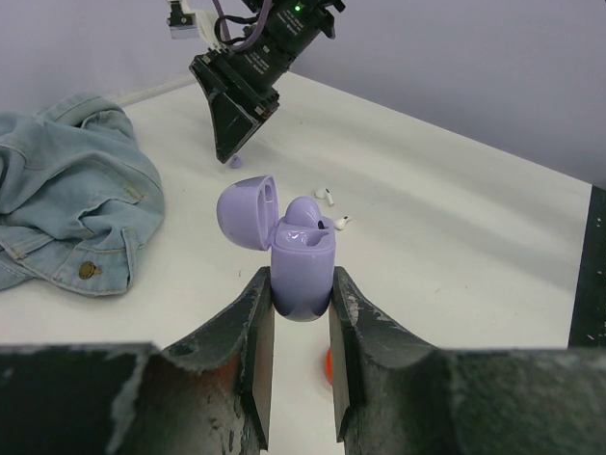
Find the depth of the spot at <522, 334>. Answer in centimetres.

36.7

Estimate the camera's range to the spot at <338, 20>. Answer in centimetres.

77.9

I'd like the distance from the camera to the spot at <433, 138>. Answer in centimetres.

66.1

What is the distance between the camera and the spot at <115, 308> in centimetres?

34.2

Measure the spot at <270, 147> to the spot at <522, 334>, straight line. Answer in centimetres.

41.2

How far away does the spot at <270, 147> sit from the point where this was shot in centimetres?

58.0

